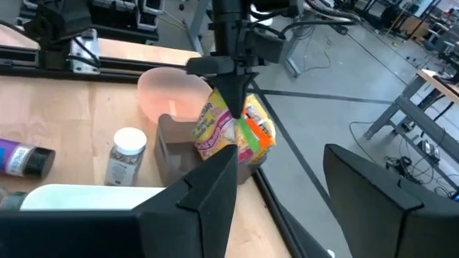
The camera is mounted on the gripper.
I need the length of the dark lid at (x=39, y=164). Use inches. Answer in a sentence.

Along its longest axis, the dark lid at (x=39, y=164) measures 1.6 in.

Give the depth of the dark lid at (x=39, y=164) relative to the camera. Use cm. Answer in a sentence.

The camera is separated from the dark lid at (x=39, y=164) by 39.0 cm.

